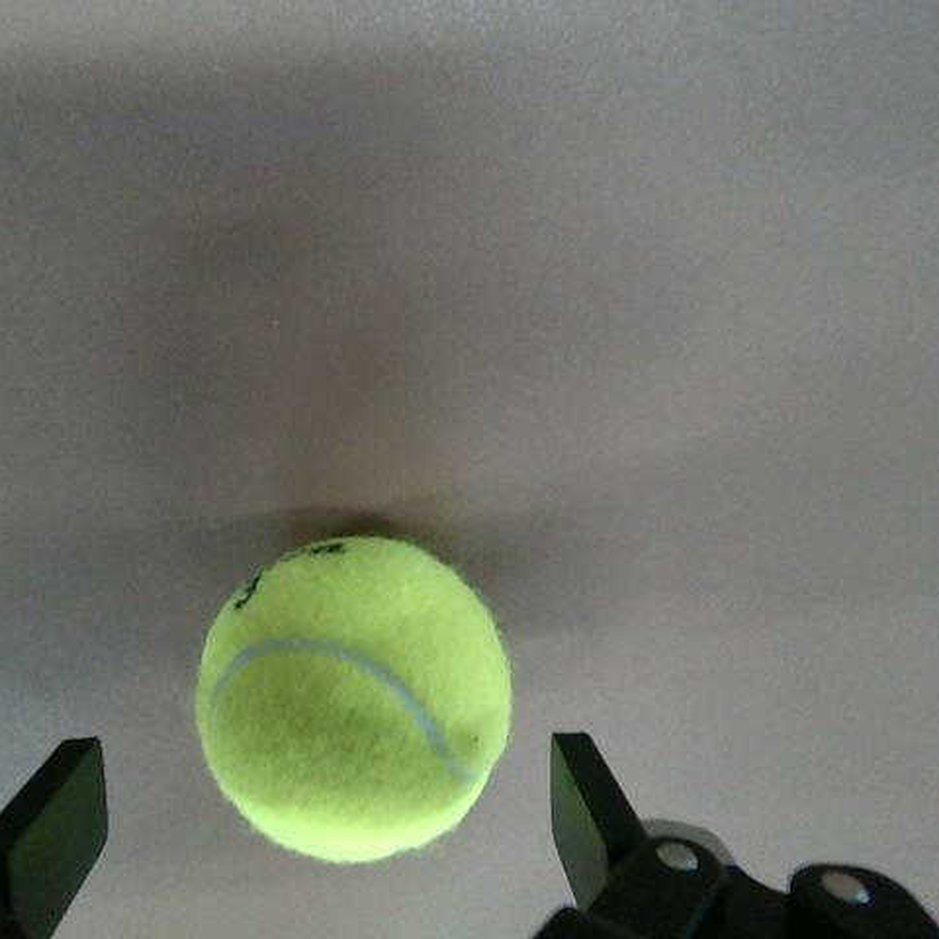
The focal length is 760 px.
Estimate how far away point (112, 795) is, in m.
0.235
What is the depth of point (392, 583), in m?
0.165
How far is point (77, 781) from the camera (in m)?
0.136
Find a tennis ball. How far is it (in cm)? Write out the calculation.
Position in the image: (355, 695)
Edges: (300, 550), (406, 849)
Apparent size = sqrt((406 - 300)^2 + (849 - 550)^2) = 317 px
Real size: about 6.7 cm
Depth = focal length * real size / apparent size = 760 * 6.7 / 317 = 16.1 cm
